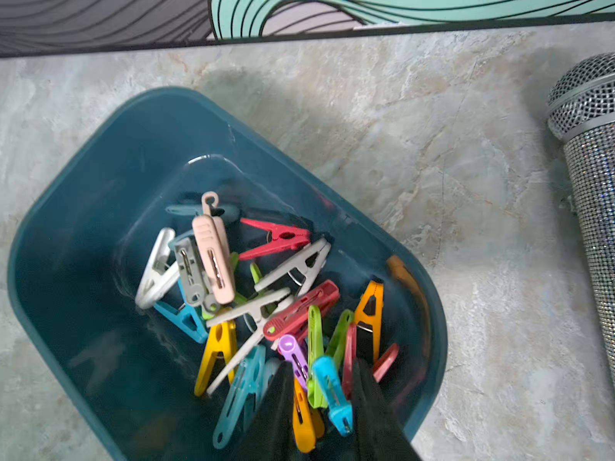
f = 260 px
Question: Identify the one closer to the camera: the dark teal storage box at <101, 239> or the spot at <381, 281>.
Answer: the spot at <381, 281>

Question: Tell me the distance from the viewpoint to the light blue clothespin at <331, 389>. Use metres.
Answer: 0.142 metres

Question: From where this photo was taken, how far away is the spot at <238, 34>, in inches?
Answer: 10.5 inches

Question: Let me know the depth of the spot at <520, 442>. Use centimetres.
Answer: 15.8 centimetres

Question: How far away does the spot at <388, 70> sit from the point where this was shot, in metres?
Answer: 0.226 metres

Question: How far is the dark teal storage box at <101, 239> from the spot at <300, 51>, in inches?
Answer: 9.1 inches

